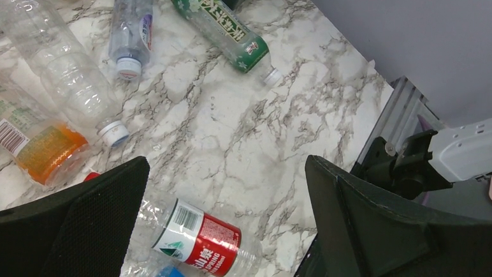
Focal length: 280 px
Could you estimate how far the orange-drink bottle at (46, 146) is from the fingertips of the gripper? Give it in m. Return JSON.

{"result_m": 0.230}

